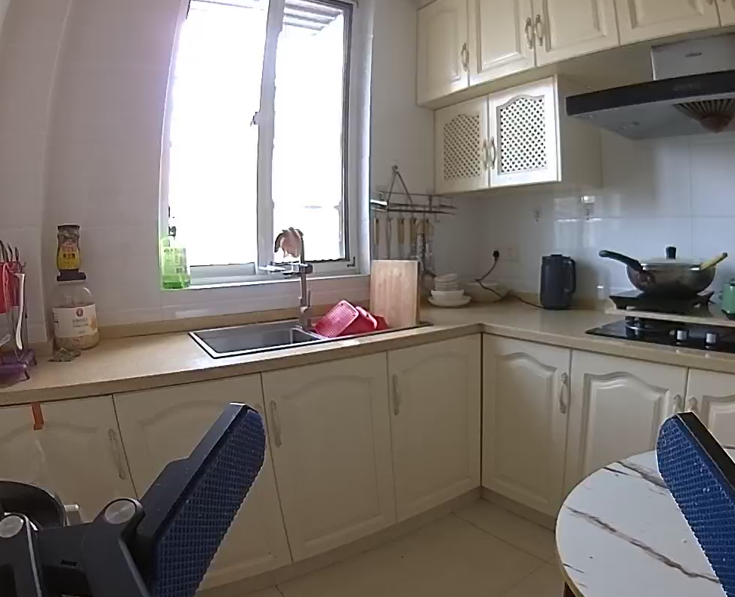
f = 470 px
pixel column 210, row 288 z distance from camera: 183 centimeters
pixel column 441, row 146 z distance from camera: 242 centimeters
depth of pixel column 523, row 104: 195 centimeters
